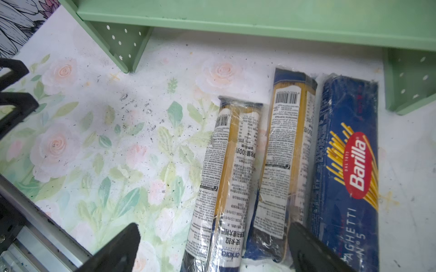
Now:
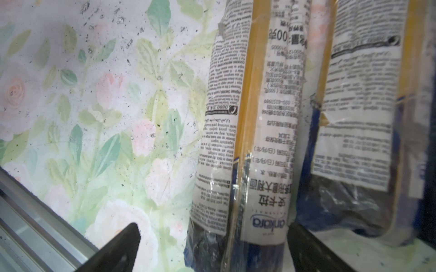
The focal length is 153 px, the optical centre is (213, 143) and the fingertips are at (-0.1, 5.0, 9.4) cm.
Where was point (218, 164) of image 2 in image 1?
[205, 218]
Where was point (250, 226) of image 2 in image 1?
[220, 255]
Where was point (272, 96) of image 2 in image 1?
[235, 182]
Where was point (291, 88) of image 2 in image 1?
[245, 179]
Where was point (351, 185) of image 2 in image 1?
[268, 235]
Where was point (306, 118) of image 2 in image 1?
[255, 192]
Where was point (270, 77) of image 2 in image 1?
[235, 172]
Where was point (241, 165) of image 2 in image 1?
[217, 220]
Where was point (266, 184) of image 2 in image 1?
[230, 231]
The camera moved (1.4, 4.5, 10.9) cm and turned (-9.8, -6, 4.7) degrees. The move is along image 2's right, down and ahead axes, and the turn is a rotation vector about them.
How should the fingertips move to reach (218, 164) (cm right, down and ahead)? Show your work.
Match in image 1: (205, 218)
Lens distortion: small, but non-square pixels can throw off triangulation
Estimated depth ~ 11.7 cm
Right of the camera = (x - centre x) * depth / focal length = (218 - 213) * 11.7 / 153 = 0.4 cm
Down from the camera = (y - centre y) * depth / focal length = (164 - 143) * 11.7 / 153 = 1.6 cm
From the fingertips = (right, down, depth) - fingertips = (0.4, 1.6, 11.7) - (-0.1, 5.0, 9.4) = (0.5, -3.4, 2.3) cm
Is that point where the fingertips would close? no
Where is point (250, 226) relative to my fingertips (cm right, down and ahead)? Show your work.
Match in image 1: (220, 255)
Lens distortion: small
Corrected for the turn = (220, 255) rotated by (9.8, 6, -4.7) degrees = (242, 219)
Disparity in x = 242 - 250 = -8 px, too small to triangulate
Estimated depth ~ 10.9 cm
Right of the camera ~ 2.6 cm
Down from the camera ~ 5.5 cm
From the fingertips = (right, down, depth) - fingertips = (2.6, 5.5, 10.9) - (-0.1, 5.0, 9.4) = (2.7, 0.5, 1.5) cm
Is that point where the fingertips would close? maybe
